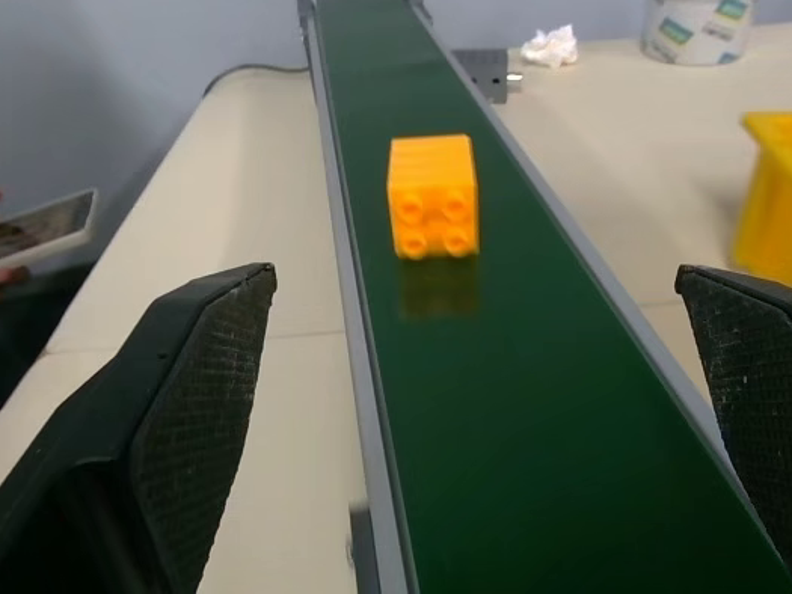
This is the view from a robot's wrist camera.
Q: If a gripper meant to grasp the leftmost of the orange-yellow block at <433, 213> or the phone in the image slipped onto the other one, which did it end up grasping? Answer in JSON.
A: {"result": "the orange-yellow block"}
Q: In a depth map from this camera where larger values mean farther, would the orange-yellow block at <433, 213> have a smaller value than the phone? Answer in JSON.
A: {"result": "yes"}
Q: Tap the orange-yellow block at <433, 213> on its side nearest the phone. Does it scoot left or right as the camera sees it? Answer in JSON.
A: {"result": "right"}
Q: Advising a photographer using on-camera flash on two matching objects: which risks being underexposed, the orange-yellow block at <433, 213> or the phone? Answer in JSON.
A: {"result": "the phone"}
